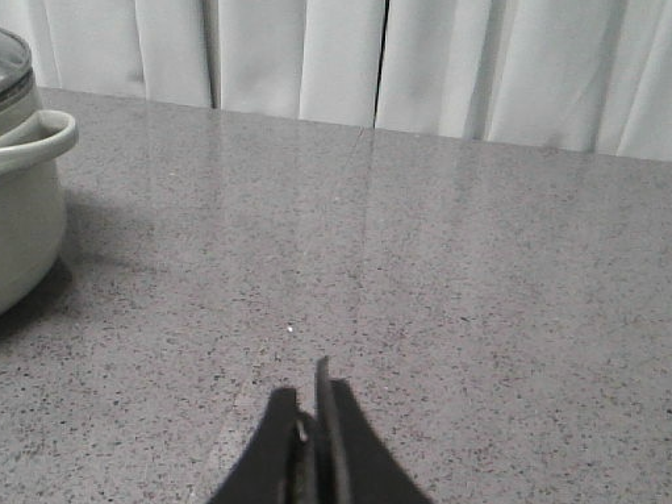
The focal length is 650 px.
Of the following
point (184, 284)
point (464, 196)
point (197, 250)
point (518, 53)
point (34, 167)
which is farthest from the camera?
point (518, 53)

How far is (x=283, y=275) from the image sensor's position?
1.554 ft

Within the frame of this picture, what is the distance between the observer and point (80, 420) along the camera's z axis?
0.34 m

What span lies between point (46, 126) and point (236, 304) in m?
0.16

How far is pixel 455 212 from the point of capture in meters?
0.58

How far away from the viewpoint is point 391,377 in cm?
38.7

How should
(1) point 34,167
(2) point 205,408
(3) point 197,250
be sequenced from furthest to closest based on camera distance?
(3) point 197,250 > (1) point 34,167 > (2) point 205,408

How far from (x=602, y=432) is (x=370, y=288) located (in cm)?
17.4

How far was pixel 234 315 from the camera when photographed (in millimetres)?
427

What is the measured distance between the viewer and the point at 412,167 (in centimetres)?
66.8

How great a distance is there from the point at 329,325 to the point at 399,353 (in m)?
0.05

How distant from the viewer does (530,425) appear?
0.36 m

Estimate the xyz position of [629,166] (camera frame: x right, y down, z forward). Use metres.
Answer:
(0.308, -0.090, 0.707)

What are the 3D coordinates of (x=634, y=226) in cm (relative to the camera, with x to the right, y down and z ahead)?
(25.8, -2.2, 58.2)

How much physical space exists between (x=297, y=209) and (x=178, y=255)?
0.413ft

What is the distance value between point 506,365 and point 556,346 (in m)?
0.04

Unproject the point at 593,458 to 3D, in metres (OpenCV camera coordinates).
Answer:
(0.133, 0.107, 0.345)

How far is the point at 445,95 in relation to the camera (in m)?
0.74

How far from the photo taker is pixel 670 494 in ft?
1.08

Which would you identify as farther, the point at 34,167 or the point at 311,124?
the point at 311,124

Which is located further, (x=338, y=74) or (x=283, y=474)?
(x=338, y=74)

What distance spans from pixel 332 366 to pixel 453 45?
45.1cm
